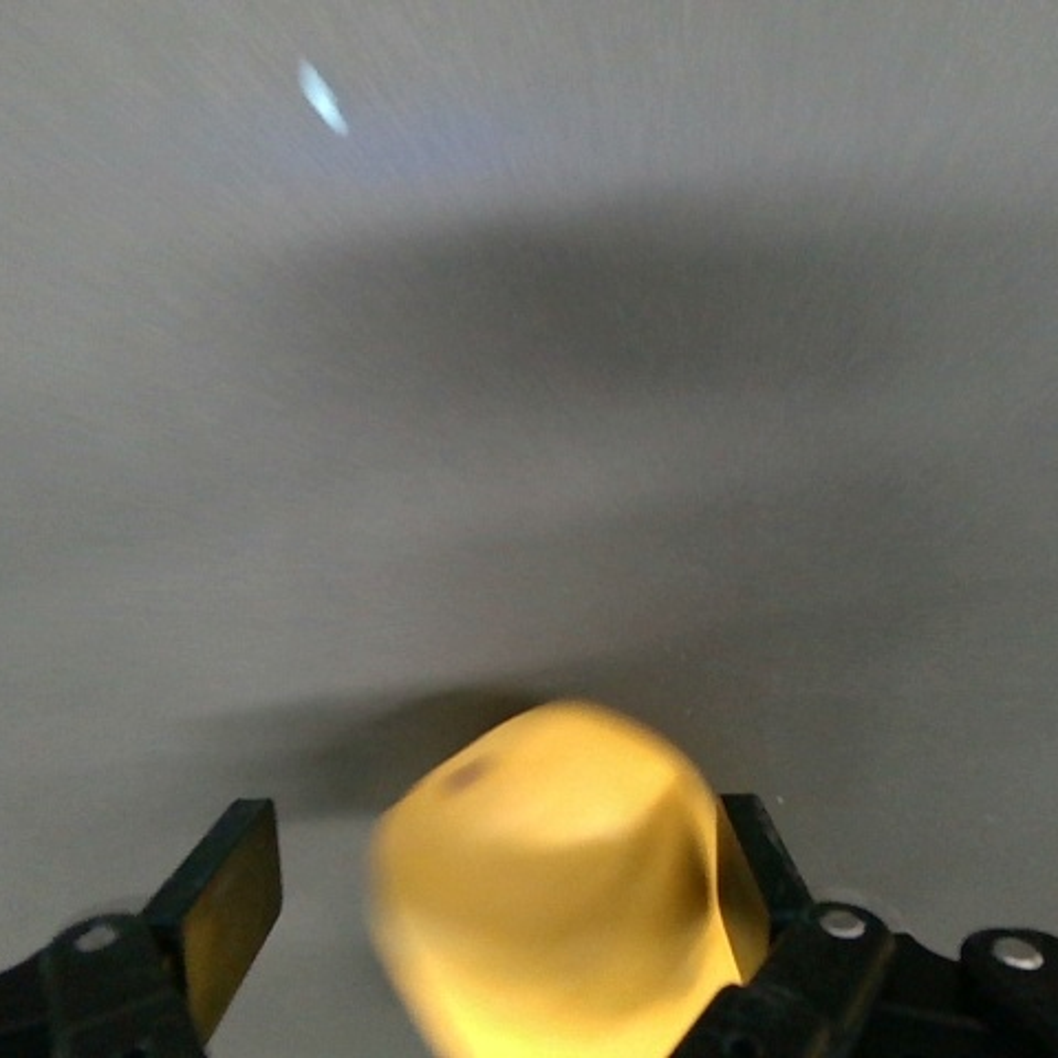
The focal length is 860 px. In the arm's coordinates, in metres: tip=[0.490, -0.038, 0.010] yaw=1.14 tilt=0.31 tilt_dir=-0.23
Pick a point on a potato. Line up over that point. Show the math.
Potato: pixel (547, 884)
Spot straight below the gripper: (499, 861)
Error right in the image ≈ 0.008 m
Error up in the image ≈ 0.011 m (measured in the arm's xy plane; from this camera angle, the point appears below the landing spot)
Image right, in the arm's axes = (cos(yaw), sin(yaw)) = (cos(1.14), sin(1.14)) = (0.418, 0.909)
Image up, in the arm's axes = (-sin(yaw), cos(yaw)) = (-0.909, 0.418)
Move = error right * image right + error up * image up = 0.008 * (0.418, 0.909) + 0.011 * (-0.909, 0.418) = (-0.007, 0.012) m
Goal = tip + move = (0.490, -0.038) + (-0.007, 0.012) = (0.483, -0.026) m
Distance to move = sqrt((-0.007)^2 + 0.012^2) = 0.014 m
Lined up already (within 0.02 m)? 0.014 < 0.02, so yes
